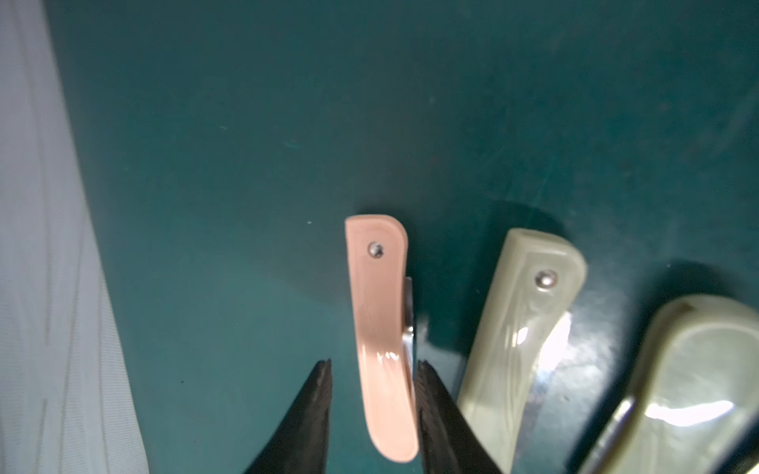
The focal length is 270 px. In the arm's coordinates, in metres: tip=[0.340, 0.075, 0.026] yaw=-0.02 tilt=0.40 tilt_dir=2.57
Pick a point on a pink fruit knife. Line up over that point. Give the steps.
Pink fruit knife: at (382, 349)
Spot straight below the gripper: (381, 369)
Error right in the image ≈ 0.001 m
Error up in the image ≈ 0.009 m
Image right, in the arm's axes = (cos(yaw), sin(yaw)) = (cos(-0.02), sin(-0.02)) = (1.000, -0.020)
Image up, in the arm's axes = (-sin(yaw), cos(yaw)) = (0.020, 1.000)
Move = error right × image right + error up × image up = 0.001 × (1.000, -0.020) + 0.009 × (0.020, 1.000) = (0.001, 0.009) m
Goal = tip + move = (0.340, 0.075) + (0.001, 0.009) = (0.341, 0.084) m
Distance to move = √(0.001² + 0.009²) = 0.009 m
Lined up before moving (within 0.02 m)? 0.009 < 0.02, so yes
